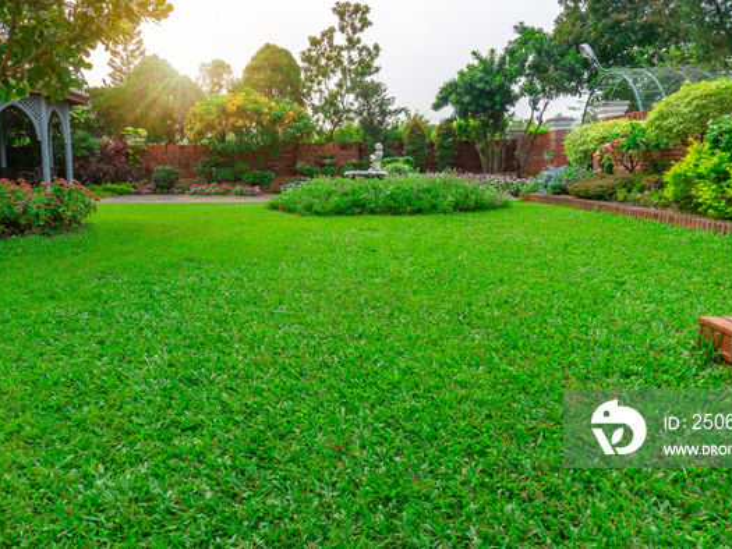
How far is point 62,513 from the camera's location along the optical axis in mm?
1573

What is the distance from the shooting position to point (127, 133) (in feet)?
67.3

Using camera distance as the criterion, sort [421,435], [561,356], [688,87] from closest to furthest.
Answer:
[421,435] < [561,356] < [688,87]

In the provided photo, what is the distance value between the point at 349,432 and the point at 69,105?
609 inches

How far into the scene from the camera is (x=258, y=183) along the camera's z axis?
1776 centimetres

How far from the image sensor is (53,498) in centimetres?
165

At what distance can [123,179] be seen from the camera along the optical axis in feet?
57.5

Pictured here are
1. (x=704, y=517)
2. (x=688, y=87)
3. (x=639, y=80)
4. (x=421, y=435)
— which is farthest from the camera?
(x=639, y=80)

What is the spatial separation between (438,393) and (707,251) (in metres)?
3.61

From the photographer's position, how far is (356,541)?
1493 millimetres

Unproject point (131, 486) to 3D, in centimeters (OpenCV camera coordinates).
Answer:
(-72, 65, 169)

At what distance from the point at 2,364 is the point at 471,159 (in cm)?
1896

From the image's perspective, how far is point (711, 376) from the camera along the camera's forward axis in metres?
2.29

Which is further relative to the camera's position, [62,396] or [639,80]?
[639,80]

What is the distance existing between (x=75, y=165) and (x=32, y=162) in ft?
4.76

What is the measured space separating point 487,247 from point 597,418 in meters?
3.49

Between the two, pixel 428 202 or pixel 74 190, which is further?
pixel 428 202

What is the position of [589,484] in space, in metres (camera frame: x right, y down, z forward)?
(0.67, 0.63, 1.71)

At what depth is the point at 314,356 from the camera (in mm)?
2668

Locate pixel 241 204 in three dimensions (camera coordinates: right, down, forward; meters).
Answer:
(-2.72, -1.54, 12.15)

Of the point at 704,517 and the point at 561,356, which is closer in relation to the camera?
the point at 704,517

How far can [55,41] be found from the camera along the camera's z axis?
17.9 ft

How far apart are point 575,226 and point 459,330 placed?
14.2 ft
